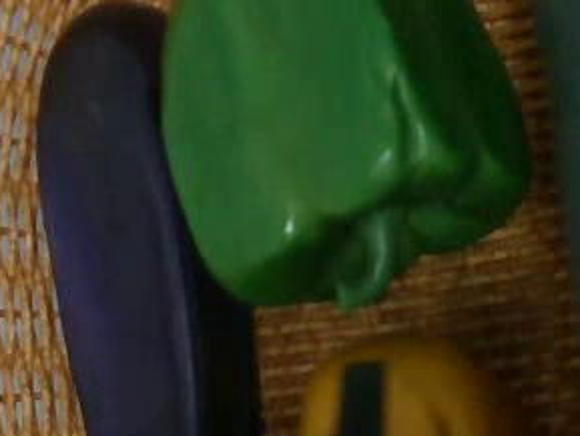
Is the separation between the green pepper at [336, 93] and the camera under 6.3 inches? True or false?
false
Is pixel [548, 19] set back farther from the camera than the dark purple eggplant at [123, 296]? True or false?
false
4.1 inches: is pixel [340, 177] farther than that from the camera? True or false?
true
